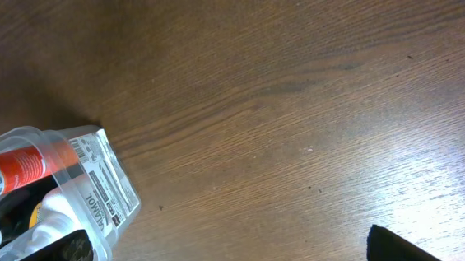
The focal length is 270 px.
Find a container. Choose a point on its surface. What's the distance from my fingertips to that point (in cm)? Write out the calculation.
Where the fingertips would meet: at (218, 245), depth ≈ 9.5 cm
Container: at (83, 140), depth ≈ 25.3 cm
Ahead = object depth − fingertip depth = 25.3 − 9.5 = 15.8 cm
Right of the fingertips ≈ -12.9 cm
Down from the fingertips ≈ -4.1 cm
Distance = √(ahead² + right² + down²) = √(15.8² + (-12.9)² + (-4.1)²) = 20.8 cm
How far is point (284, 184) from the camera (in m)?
0.28
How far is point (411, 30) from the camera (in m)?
0.23
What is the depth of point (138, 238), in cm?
32.2
